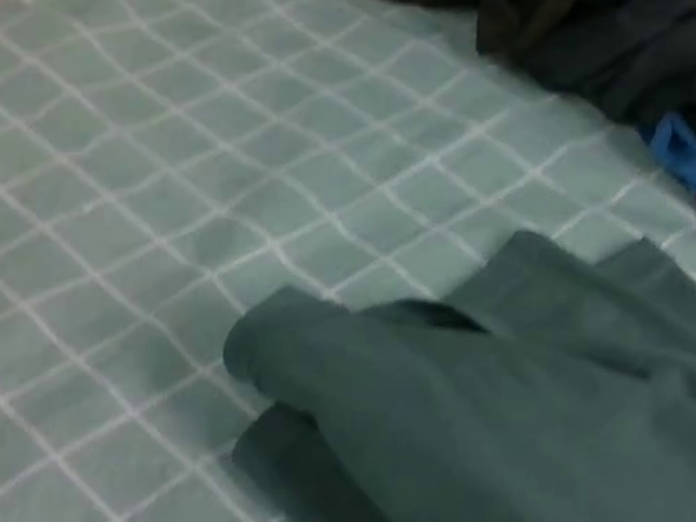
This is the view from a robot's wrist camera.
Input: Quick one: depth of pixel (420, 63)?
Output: 81.2 centimeters or so.
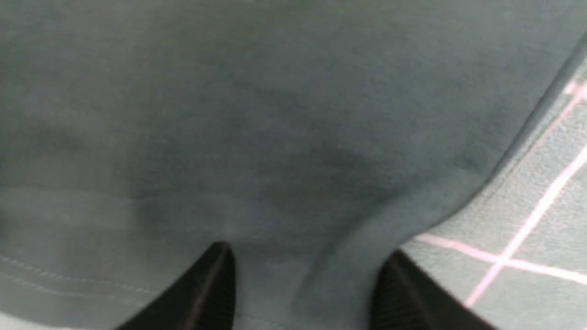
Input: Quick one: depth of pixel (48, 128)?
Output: 9.5 centimeters or so.
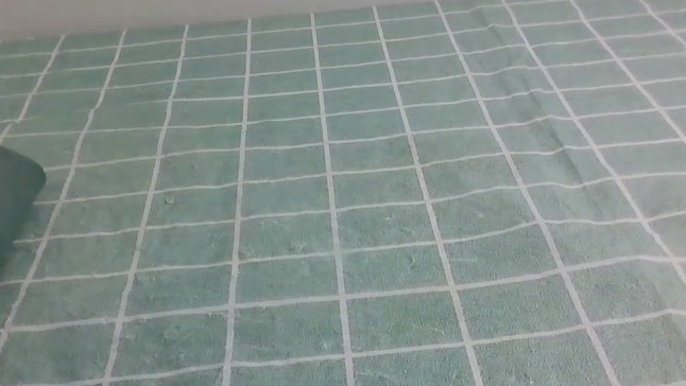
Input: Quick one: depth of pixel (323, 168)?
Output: 52.9 centimeters or so.
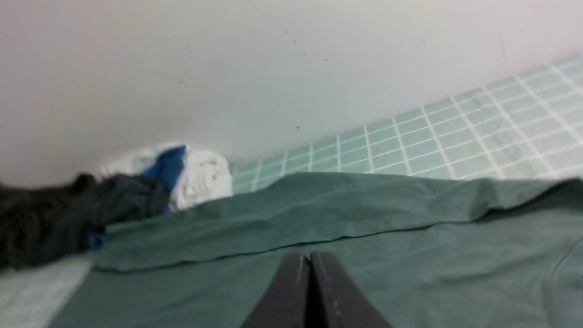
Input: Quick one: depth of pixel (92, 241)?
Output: 70.6 centimeters or so.
